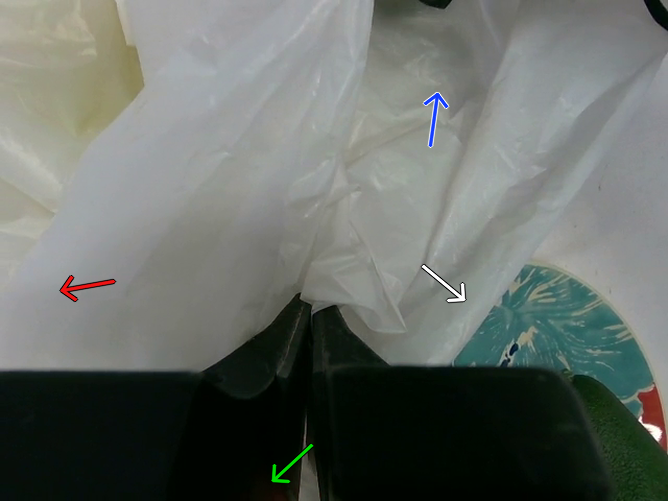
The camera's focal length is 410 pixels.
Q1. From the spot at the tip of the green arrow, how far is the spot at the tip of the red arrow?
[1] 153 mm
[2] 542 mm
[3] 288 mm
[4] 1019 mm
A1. [1]

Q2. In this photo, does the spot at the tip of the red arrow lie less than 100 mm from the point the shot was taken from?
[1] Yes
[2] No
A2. [2]

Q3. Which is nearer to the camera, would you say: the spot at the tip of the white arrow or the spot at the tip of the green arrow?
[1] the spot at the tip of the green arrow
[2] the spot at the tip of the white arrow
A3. [1]

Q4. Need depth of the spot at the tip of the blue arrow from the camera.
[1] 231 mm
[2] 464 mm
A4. [1]

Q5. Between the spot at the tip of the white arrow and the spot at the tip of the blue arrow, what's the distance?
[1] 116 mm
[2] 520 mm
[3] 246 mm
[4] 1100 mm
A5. [1]

